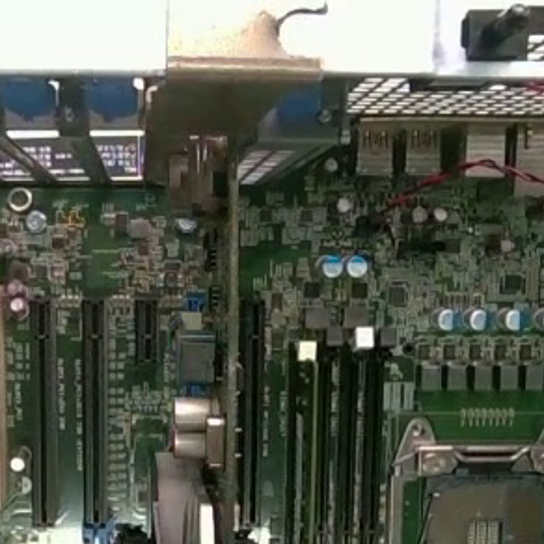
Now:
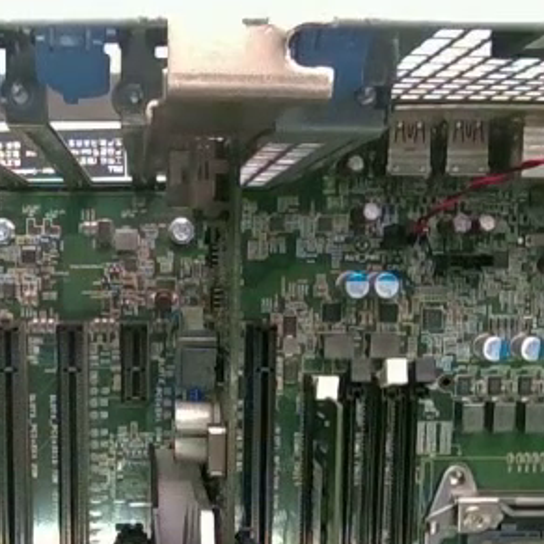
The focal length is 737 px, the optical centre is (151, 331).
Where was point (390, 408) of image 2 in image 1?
[360, 370]
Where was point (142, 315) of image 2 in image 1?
[153, 292]
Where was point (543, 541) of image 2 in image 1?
[490, 483]
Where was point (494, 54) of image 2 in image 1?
[413, 90]
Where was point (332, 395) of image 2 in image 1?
[311, 357]
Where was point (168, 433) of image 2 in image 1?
[174, 391]
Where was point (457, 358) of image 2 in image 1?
[417, 329]
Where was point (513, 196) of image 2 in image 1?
[464, 192]
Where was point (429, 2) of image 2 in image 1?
[354, 60]
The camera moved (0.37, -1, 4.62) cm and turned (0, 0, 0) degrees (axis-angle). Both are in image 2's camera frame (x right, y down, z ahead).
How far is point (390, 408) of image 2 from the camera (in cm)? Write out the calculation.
Match in image 1: (360, 370)
Lens distortion: small
With the camera's turn undone = (360, 370) rotated by (0, 0, 0) degrees = (360, 370)
Disparity in y = 370 − 408 = -38 px
Pixels from centre = 370 − 331 = 39 px
Depth = (focal length × move down − pixels from centre × move ahead) / disparity = (737 × (-1) − 39 × 4.62) / (-38) = (-737 − 180.18) / (-38) = -917.18 / (-38) = 24.1 cm
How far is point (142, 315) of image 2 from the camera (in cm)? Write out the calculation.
Match in image 1: (153, 292)
Lens distortion: small
With the camera's turn undone = (153, 292) rotated by (0, 0, 0) degrees = (153, 292)
Disparity in y = 292 − 315 = -23 px
Pixels from centre = 292 − 331 = -39 px
Depth = (focal length × move down − pixels from centre × move ahead) / disparity = (737 × (-1) − (-39) × 4.62) / (-23) = (-737 − (-180.18)) / (-23) = -556.82 / (-23) = 24.2 cm
